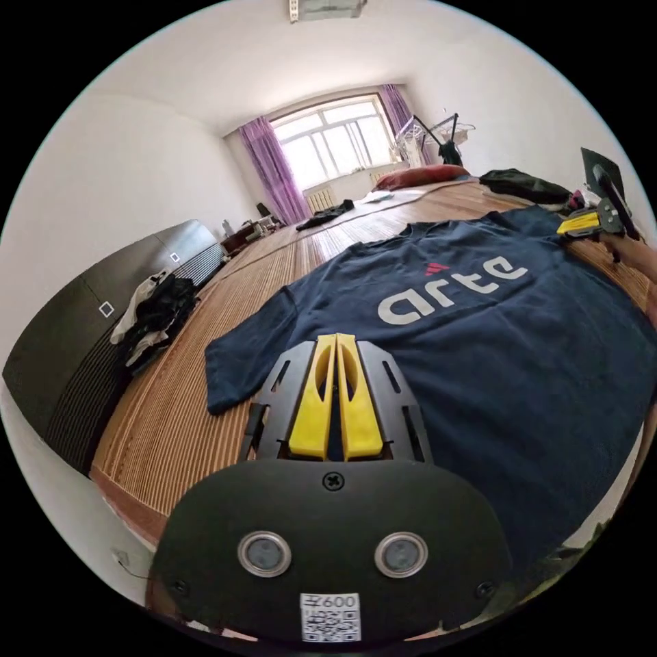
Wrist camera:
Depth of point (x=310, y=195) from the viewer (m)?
3.37 m
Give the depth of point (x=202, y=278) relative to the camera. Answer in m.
1.41 m
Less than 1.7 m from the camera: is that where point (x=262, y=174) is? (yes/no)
no
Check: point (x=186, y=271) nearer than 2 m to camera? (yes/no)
yes
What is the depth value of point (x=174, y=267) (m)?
1.15 m
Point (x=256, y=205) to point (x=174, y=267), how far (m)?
2.82 m
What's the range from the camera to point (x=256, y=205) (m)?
3.13 m
